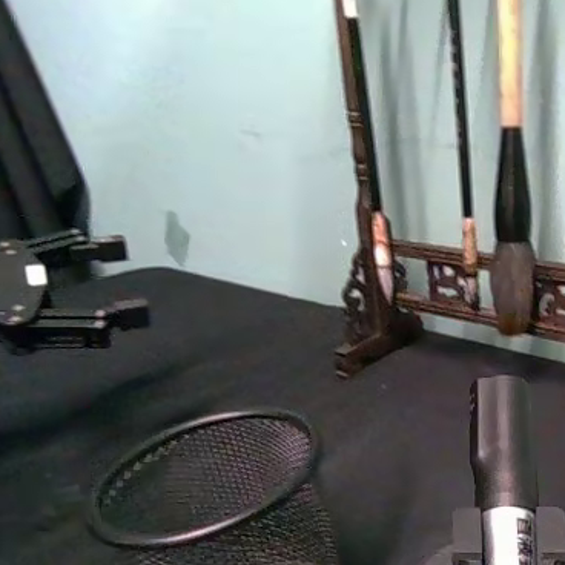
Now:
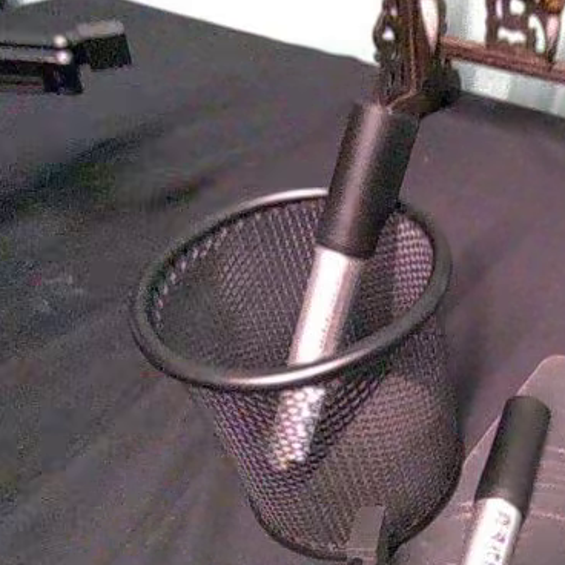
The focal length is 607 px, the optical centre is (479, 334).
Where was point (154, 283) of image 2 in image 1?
[110, 479]
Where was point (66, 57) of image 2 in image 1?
[102, 323]
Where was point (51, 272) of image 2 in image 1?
[63, 482]
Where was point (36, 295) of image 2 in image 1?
[46, 501]
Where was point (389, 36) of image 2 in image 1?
[356, 294]
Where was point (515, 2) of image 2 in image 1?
[446, 268]
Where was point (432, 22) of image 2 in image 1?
[388, 283]
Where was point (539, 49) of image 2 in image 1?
[467, 301]
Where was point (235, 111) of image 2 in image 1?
[241, 352]
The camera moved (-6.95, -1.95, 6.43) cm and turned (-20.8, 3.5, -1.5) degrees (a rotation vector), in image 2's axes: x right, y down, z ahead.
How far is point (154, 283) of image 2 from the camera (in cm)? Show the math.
In image 1: (110, 479)
Lens distortion: small
Corrected for the turn = (110, 479) rotated by (20.8, -3.5, 1.5) degrees = (63, 246)
Parallax in x = 63 - 154 = -91 px
Pixels from centre = 63 - 479 = -416 px
Depth = (focal length × move right - pixels from centre × move ahead) / parallax = (607 × (-6.95) - (-416) × 6.43) / (-91) = (-4218.65 - (-2674.88)) / (-91) = -1543.77 / (-91) = 17.0 cm
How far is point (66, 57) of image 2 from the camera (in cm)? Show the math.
In image 1: (102, 323)
Lens distortion: small
Corrected for the turn = (102, 323) rotated by (20.8, -3.5, 1.5) degrees = (17, 73)
Parallax in x = 17 - 66 = -49 px
Pixels from centre = 17 - 479 = -462 px
Depth = (focal length × move right - pixels from centre × move ahead) / parallax = (607 × (-6.95) - (-462) × 6.43) / (-49) = (-4218.65 - (-2970.66)) / (-49) = -1247.99 / (-49) = 25.5 cm
